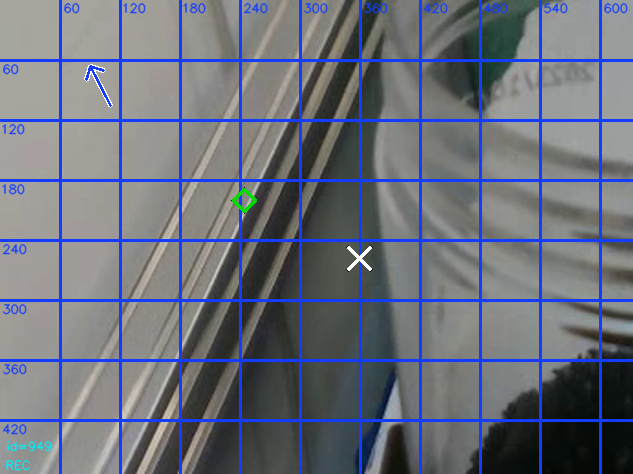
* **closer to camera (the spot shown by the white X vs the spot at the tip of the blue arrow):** The spot at the tip of the blue arrow.
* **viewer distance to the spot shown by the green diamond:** 61.3 cm.
